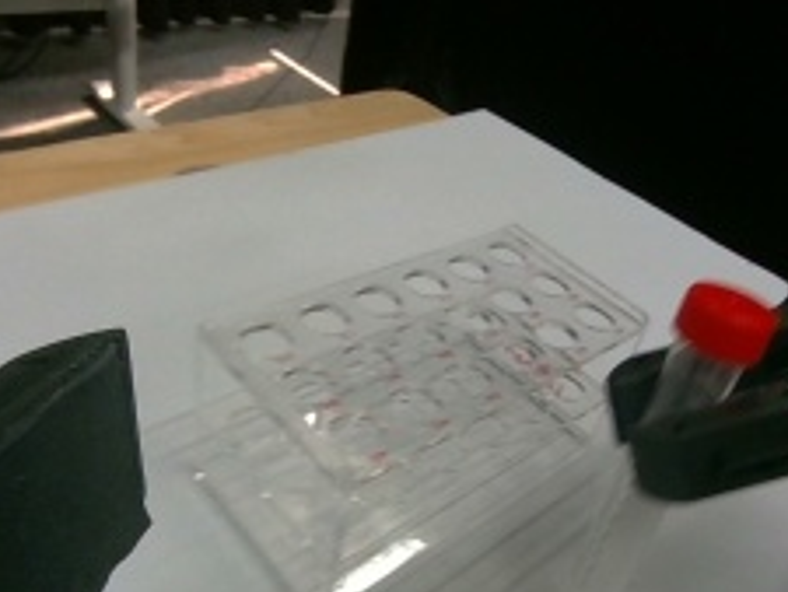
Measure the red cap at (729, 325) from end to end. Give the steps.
Actual size: about 1.9 cm
Edges: (684, 306), (767, 341)
Apparent size = sqrt((767 - 684)^2 + (341 - 306)^2) = 90 px
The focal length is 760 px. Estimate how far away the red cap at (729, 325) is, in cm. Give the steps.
Depth = focal length * actual size / apparent size = 760 * 1.9 / 90 = 16.0 cm
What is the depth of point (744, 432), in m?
0.17
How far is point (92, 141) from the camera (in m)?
0.51
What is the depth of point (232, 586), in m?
0.26
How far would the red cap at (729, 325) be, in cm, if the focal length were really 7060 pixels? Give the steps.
Depth = focal length * actual size / apparent size = 7060 * 1.9 / 90 = 149.0 cm
